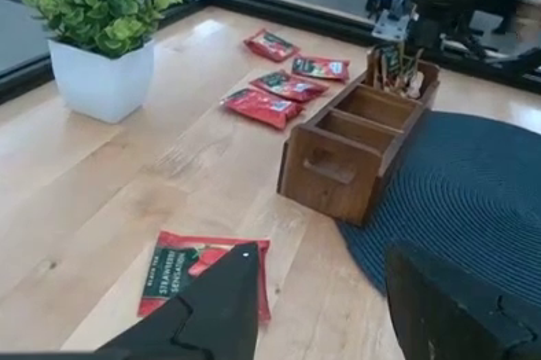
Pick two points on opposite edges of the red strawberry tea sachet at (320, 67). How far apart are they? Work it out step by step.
Real span ≈ 7.7 cm
Edges: (292, 64), (348, 71)
Span in pixels = √((348 − 292)² + (71 − 64)²) = 56 px
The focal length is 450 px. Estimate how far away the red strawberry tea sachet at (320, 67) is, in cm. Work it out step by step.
Depth = focal length × real span / span in pixels = 450 × 7.7 / 56 = 61.9 cm
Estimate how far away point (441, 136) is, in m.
0.493
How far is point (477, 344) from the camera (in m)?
0.065
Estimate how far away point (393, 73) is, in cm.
47.4
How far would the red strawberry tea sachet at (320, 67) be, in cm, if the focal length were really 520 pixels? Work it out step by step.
Depth = focal length × real span / span in pixels = 520 × 7.7 / 56 = 71.5 cm
